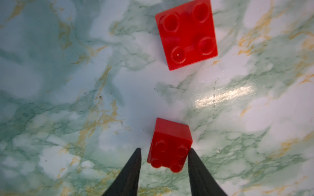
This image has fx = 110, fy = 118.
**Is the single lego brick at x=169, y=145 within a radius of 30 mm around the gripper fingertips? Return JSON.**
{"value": true}

